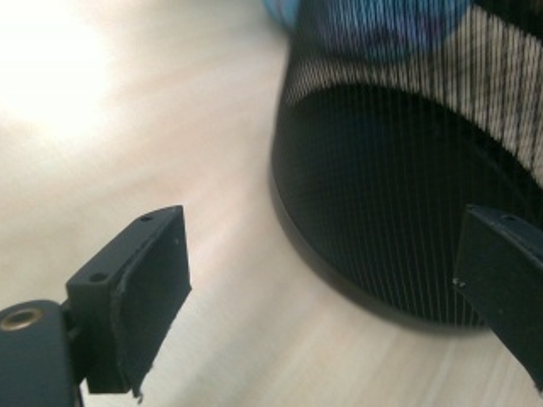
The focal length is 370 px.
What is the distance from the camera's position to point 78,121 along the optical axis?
0.219 m

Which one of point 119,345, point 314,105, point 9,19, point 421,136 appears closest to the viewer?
point 119,345

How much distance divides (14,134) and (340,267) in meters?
0.188

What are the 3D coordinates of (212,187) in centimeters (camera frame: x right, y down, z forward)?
(-3.3, -0.9, 20.9)

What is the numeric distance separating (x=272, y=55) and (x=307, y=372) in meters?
0.246

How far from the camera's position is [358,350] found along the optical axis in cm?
16.9

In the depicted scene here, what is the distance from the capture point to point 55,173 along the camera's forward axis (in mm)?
194

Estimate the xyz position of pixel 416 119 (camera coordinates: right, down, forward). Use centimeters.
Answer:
(5.4, -3.1, 13.4)

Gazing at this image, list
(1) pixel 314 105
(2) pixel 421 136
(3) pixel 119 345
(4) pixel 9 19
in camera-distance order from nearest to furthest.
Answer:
1. (3) pixel 119 345
2. (2) pixel 421 136
3. (1) pixel 314 105
4. (4) pixel 9 19

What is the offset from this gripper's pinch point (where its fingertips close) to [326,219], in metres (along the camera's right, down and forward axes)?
(0.012, 0.000, 0.064)

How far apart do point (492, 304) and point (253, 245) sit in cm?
12.7

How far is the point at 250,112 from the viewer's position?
25.5cm

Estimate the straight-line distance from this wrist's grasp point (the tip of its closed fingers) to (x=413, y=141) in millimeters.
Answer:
55

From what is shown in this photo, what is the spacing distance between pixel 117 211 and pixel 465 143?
0.525 ft

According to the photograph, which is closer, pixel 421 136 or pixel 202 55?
pixel 421 136

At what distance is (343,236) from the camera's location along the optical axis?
0.173 meters

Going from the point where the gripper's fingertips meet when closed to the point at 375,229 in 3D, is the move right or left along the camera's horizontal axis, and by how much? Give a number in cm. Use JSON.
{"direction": "right", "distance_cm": 3.1}

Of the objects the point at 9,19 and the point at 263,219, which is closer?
the point at 263,219

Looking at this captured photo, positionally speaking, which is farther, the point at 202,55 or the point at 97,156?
the point at 202,55

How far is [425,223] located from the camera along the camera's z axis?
14.6 centimetres

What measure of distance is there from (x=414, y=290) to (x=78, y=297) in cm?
14.1

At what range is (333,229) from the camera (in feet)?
0.577

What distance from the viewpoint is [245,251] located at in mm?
188

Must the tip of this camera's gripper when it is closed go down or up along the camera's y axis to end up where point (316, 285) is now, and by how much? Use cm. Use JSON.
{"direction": "down", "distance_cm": 3.4}

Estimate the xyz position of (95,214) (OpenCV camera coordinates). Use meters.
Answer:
(-0.086, 0.005, 0.184)

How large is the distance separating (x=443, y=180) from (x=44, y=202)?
7.12 inches

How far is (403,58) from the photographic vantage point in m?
0.129
